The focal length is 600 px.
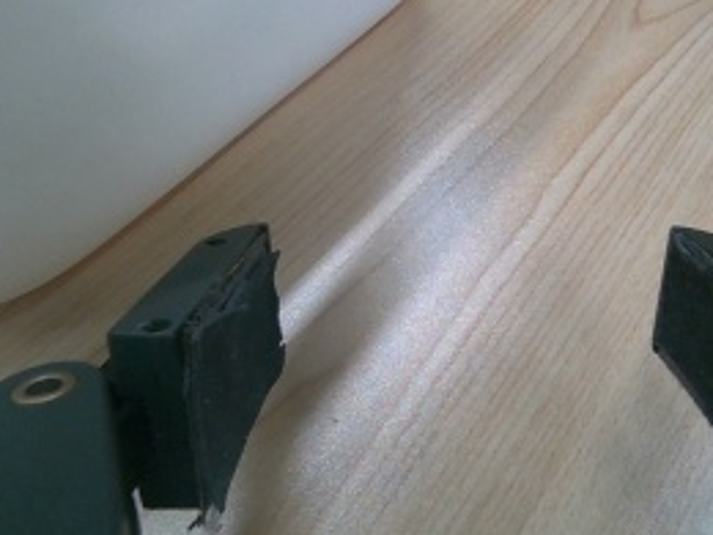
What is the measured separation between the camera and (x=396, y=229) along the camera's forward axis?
0.136m

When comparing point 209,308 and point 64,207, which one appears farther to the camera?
point 64,207

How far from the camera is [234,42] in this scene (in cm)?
11.9

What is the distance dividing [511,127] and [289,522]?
107 mm

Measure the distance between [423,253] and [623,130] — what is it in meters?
0.069

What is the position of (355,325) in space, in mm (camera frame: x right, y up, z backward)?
(0, -12, -124)

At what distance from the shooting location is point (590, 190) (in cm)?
14.3

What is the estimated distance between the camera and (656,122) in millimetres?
155

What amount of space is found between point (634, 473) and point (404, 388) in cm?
4.8

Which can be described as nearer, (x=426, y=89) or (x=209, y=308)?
(x=209, y=308)

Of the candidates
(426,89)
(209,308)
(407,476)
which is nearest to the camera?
(209,308)

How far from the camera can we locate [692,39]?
172 millimetres

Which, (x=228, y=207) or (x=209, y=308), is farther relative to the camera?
(x=228, y=207)

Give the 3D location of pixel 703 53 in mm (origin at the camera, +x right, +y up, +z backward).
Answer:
(105, 65, -169)

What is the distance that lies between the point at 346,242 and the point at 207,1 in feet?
0.178

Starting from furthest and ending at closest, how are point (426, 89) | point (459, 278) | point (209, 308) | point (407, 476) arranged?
point (426, 89), point (459, 278), point (407, 476), point (209, 308)

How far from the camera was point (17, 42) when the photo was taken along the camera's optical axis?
0.089m

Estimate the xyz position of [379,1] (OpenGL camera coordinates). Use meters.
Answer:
(0.006, 0.067, -0.151)

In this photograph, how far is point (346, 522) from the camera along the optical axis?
0.345ft

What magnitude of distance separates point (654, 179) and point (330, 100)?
86 millimetres

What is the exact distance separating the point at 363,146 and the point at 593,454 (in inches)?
3.45

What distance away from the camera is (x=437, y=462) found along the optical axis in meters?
0.110

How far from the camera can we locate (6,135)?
9.6 cm
